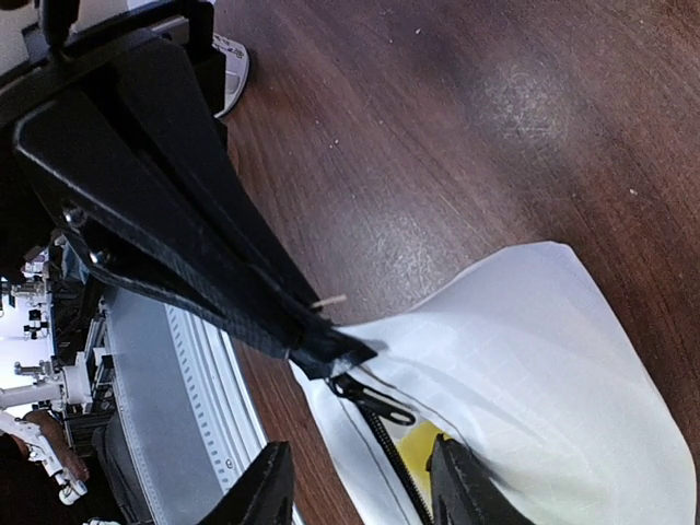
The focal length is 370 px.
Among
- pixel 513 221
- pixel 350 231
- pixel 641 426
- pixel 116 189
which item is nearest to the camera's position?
pixel 116 189

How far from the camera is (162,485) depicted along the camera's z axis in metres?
0.486

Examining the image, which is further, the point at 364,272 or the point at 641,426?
the point at 364,272

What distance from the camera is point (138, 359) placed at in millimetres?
527

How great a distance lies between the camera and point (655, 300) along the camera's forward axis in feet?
0.404

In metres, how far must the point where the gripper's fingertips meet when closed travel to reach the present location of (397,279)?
0.130

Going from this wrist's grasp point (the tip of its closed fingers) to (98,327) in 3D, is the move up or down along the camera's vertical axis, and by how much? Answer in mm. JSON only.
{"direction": "down", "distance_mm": 102}

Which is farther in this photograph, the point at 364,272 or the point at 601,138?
the point at 364,272

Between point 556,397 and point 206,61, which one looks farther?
point 206,61

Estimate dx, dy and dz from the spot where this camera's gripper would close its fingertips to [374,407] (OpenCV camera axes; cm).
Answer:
(0.3, -1.7, -0.4)

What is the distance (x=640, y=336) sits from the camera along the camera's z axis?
12.7cm

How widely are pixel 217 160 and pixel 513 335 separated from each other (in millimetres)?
81

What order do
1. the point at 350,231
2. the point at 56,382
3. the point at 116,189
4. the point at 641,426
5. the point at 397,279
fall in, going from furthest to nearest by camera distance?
the point at 56,382 → the point at 350,231 → the point at 397,279 → the point at 641,426 → the point at 116,189

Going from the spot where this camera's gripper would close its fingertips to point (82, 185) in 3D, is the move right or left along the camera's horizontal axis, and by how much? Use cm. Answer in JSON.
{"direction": "left", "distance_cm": 5.5}

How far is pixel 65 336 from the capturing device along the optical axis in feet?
8.898

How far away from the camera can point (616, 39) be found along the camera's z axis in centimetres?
12.9

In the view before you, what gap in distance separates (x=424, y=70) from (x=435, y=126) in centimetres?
4.0

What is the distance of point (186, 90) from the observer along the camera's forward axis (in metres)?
0.075

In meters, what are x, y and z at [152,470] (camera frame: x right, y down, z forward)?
(-0.359, 0.374, 0.516)

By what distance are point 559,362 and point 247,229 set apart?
84 mm

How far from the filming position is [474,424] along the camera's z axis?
80mm

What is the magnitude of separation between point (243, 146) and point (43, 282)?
3.458 metres

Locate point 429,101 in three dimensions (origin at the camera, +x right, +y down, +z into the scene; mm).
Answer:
(43, -93, 201)

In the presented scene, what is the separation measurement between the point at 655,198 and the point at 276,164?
26.4 cm

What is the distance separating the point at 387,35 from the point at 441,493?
25.6 cm

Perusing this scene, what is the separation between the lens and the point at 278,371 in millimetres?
281

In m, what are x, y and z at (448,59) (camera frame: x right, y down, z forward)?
(0.055, -0.118, 0.192)
